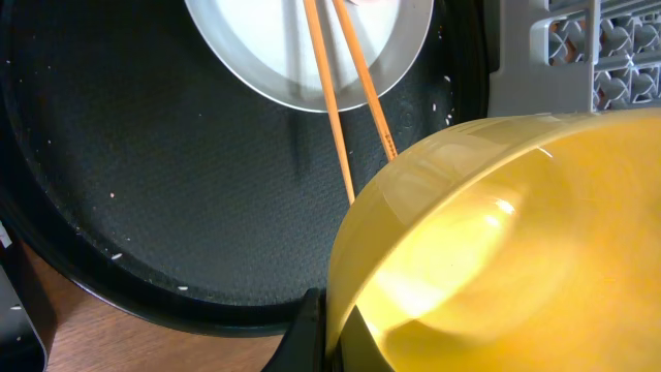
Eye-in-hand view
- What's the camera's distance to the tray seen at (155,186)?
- 227 millimetres
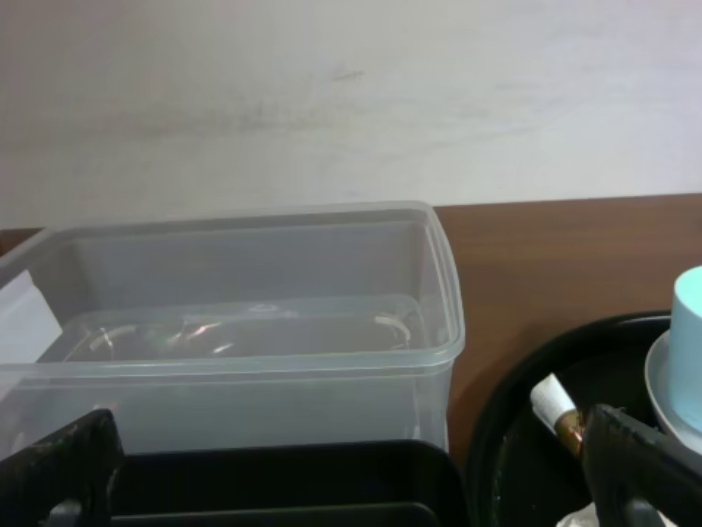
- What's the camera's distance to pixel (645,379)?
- 295 millimetres
